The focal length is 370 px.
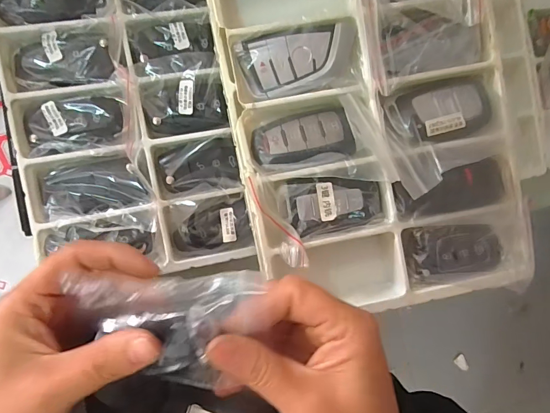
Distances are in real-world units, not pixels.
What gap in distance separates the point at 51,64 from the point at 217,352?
23.2 cm

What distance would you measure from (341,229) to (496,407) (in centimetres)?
148.3

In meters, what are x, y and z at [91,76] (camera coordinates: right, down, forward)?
(-0.130, -0.092, 0.266)

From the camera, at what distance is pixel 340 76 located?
235 millimetres

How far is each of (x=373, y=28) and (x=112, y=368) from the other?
234 mm

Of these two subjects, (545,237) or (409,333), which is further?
(545,237)

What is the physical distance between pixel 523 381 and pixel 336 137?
1570 mm

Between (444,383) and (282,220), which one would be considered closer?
(282,220)

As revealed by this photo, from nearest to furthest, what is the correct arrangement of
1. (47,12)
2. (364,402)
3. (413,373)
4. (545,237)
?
(364,402) < (47,12) < (413,373) < (545,237)

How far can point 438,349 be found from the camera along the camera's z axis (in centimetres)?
127.2

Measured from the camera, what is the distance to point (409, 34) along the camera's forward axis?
0.771 ft

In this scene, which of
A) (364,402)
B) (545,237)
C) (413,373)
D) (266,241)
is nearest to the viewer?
(364,402)

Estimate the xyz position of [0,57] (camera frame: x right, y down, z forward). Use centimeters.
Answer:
(-19.0, -10.3, 25.9)

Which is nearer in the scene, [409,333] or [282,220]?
[282,220]

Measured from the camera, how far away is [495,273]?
24.8cm

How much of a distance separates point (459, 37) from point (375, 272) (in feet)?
0.54

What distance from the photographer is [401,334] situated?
1249 mm

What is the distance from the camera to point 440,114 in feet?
0.79

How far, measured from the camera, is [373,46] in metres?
0.23

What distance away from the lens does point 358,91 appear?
0.771 ft

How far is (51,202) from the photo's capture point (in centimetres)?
26.4

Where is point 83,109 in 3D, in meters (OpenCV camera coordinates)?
(-0.135, -0.068, 0.263)

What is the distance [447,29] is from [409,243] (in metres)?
0.14
